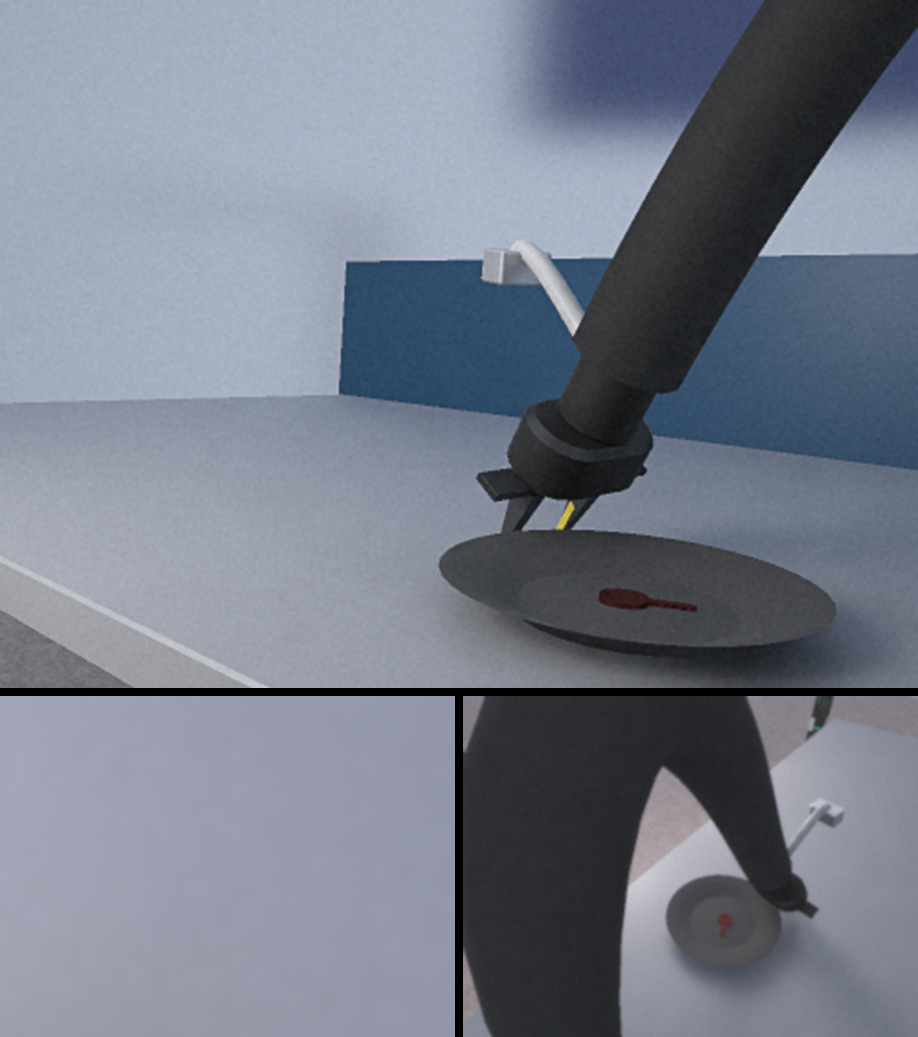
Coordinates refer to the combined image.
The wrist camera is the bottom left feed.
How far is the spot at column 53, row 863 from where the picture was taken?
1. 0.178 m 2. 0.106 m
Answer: 1
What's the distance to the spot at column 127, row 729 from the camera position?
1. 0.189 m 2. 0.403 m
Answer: 1
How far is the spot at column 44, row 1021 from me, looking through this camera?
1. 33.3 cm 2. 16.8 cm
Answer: 2
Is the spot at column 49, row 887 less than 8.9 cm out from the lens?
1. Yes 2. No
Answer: 2
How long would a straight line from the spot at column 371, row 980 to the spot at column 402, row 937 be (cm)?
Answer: 1.6 cm
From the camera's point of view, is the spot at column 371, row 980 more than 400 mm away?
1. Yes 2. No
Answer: 2
